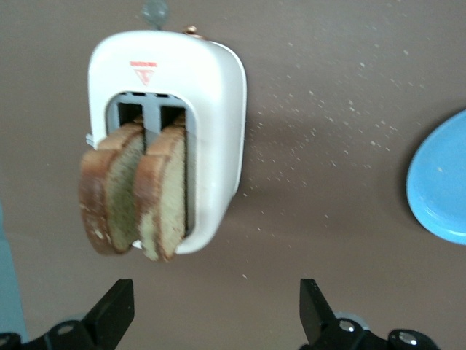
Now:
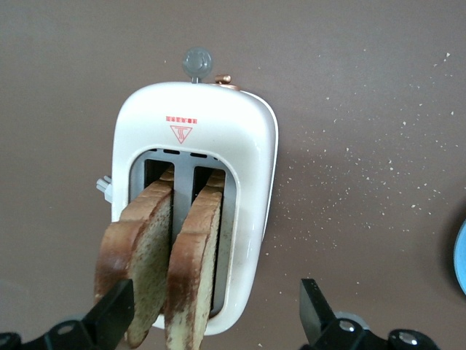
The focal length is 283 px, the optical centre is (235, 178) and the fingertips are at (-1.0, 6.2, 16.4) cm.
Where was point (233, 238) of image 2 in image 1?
[196, 166]
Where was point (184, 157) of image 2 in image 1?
[150, 98]
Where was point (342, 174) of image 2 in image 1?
[308, 117]
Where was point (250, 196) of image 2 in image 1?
[209, 129]
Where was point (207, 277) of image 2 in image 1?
[176, 198]
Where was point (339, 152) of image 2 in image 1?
[303, 96]
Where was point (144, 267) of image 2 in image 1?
[121, 189]
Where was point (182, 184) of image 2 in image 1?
[151, 122]
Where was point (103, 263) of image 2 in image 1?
[84, 180]
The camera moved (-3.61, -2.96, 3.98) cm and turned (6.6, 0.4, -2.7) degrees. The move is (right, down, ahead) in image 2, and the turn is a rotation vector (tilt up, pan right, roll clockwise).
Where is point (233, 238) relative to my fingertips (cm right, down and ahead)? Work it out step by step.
Match in image 1: (196, 166)
Lens distortion: small
Corrected for the turn = (196, 166) rotated by (-6.6, -0.4, 2.7) degrees = (194, 197)
Parallax in y = 197 − 238 = -41 px
Pixels from centre = 197 − 178 = 19 px
Depth = (focal length × move down − pixels from centre × move ahead) / parallax = (283 × (-2.96) − 19 × 3.98) / (-41) = (-837.68 − 75.62) / (-41) = -913.3 / (-41) = 22.3 cm
Right of the camera = (x − centre x) × depth / focal length = (233 − 235) × 22.3 / 283 = -0.2 cm
Down from the camera = (y − centre y) × depth / focal length = (238 − 178) × 22.3 / 283 = 4.7 cm
From the fingertips = (right, down, depth) − fingertips = (-0.2, 4.7, 22.3) − (-1.0, 6.2, 16.4) = (0.8, -1.5, 5.9) cm
Between the fingers? no
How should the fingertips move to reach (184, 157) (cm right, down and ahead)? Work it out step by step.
Match in image 1: (150, 98)
Lens distortion: small
Corrected for the turn = (150, 98) rotated by (-6.6, -0.4, 2.7) degrees = (153, 128)
Parallax in x = 153 − 184 = -31 px
Pixels from centre = 153 − 235 = -82 px
Depth = (focal length × move right − pixels from centre × move ahead) / parallax = (283 × (-3.61) − (-82) × 3.98) / (-31) = (-1021.63 − (-326.36)) / (-31) = -695.27 / (-31) = 22.4 cm
Right of the camera = (x − centre x) × depth / focal length = (184 − 235) × 22.4 / 283 = -4.0 cm
Down from the camera = (y − centre y) × depth / focal length = (157 − 178) × 22.4 / 283 = -1.7 cm
From the fingertips = (right, down, depth) − fingertips = (-4.0, -1.7, 22.4) − (-1.0, 6.2, 16.4) = (-3.0, -7.9, 6.0) cm
Between the fingers? no
